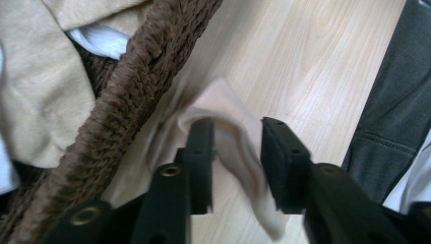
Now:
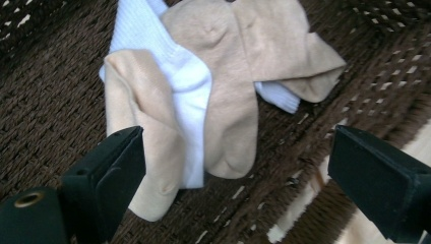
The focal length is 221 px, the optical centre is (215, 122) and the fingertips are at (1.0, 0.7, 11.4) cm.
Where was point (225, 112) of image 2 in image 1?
[40, 81]
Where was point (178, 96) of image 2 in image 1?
out of view
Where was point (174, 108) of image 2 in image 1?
out of view
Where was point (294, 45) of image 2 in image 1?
out of view
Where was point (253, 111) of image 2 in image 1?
[77, 70]
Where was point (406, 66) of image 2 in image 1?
out of view
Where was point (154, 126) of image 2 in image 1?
out of view
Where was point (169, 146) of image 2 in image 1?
out of view
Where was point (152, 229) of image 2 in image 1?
out of view
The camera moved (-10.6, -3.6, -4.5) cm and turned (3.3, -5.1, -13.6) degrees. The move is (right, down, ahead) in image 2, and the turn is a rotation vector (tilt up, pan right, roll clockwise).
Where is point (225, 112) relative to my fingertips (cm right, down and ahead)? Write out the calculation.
In image 1: (40, 81)
Lens distortion: small
With the camera's turn undone = (40, 81) rotated by (-3.3, 5.1, 13.6) degrees = (84, 61)
Parallax in x = 84 - 225 = -141 px
Pixels from centre = 84 - 215 = -131 px
Depth = (focal length · move right - pixels from centre · move ahead) / parallax = (221 · (-10.6) - (-131) · (-4.5)) / (-141) = (-2342.6 - 589.5) / (-141) = -2932.1 / (-141) = 20.8 cm
Right of the camera = (x - centre x) · depth / focal length = (225 - 215) · 20.8 / 221 = 0.9 cm
Down from the camera = (y - centre y) · depth / focal length = (112 - 122) · 20.8 / 221 = -0.9 cm
Offset = (right, down, depth) - fingertips = (0.9, -0.9, 20.8) - (1.0, 0.7, 11.4) = (-0.1, -1.6, 9.4) cm
Would the fingertips close on that exact spot? no
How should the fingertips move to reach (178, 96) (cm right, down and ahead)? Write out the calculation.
In image 1: out of view, so can't triangulate
Depth ≈ 19.3 cm
Right of the camera = (x - centre x) · depth / focal length = (178 - 215) · 19.3 / 221 = -3.2 cm
Down from the camera = (y - centre y) · depth / focal length = (96 - 122) · 19.3 / 221 = -2.3 cm
Offset = (right, down, depth) - fingertips = (-3.2, -2.3, 19.3) - (1.0, 0.7, 11.4) = (-4.2, -3.0, 7.9) cm
Would the fingertips close on that exact spot? no
